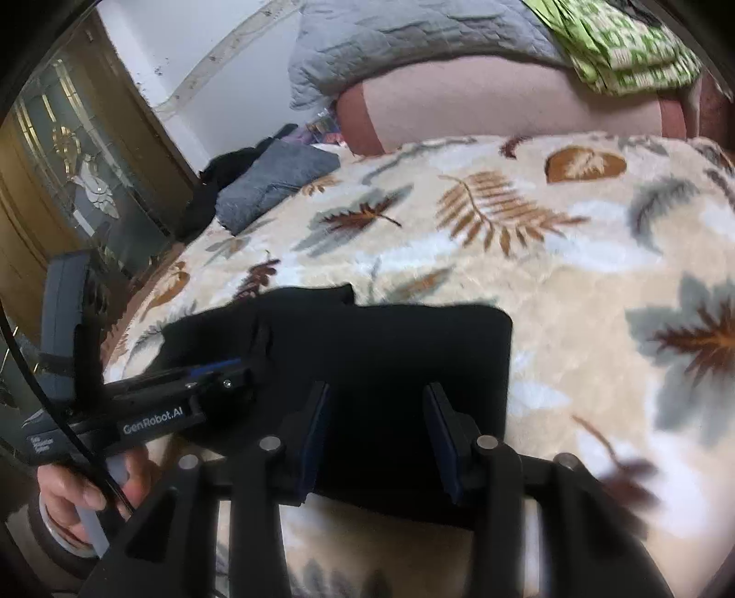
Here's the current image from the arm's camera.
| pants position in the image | <413, 349> |
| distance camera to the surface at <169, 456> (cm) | 20.4 |
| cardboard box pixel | Cardboard box not found |
